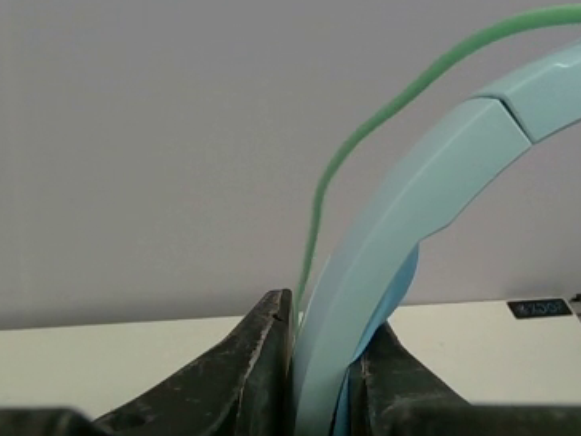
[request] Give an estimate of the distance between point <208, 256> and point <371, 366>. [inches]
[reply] My estimate is 24.4 inches.
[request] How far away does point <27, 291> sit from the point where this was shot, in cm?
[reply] 67.7 centimetres from the camera.
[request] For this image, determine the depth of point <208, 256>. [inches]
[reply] Roughly 27.8 inches.
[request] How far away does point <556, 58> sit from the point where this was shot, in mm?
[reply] That's 98 millimetres.
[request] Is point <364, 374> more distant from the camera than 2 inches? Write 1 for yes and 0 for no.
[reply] 1
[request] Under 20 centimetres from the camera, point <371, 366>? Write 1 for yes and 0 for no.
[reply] 1
